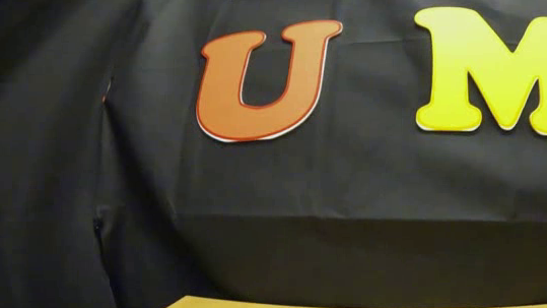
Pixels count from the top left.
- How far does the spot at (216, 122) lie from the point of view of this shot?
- 24.2 inches.
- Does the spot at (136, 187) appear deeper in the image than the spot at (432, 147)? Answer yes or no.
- Yes.
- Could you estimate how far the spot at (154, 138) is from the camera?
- 25.3 inches.
